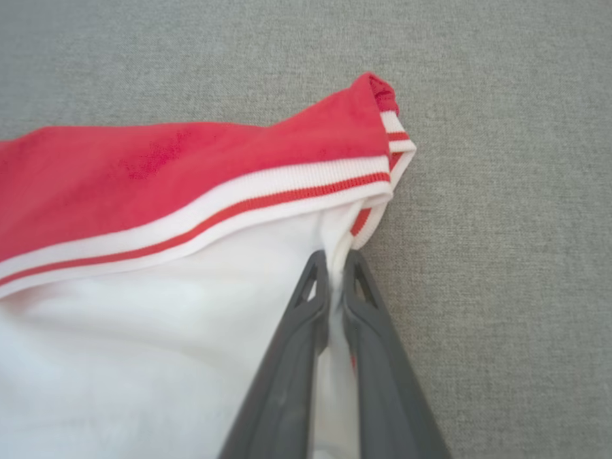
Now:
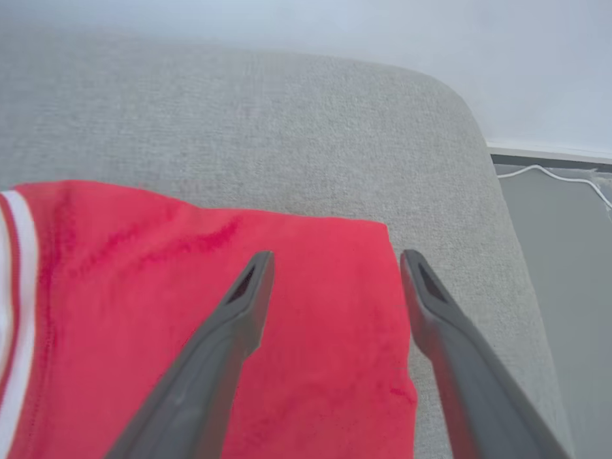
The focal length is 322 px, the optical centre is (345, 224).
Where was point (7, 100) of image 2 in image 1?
out of view
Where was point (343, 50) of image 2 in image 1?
out of view
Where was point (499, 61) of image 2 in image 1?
out of view
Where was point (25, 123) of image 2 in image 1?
out of view
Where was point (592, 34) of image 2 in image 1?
out of view
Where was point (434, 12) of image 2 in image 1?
out of view
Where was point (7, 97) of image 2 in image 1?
out of view
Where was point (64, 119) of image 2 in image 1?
out of view
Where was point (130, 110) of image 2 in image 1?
out of view
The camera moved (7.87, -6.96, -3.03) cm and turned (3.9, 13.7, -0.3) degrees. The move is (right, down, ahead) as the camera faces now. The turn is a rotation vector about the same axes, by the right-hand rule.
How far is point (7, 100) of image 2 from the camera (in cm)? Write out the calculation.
Same point in image 1: out of view, so can't triangulate
Estimated depth: about 21.1 cm
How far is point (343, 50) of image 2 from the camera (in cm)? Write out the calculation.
Same point in image 1: out of view, so can't triangulate
Estimated depth: about 44.4 cm
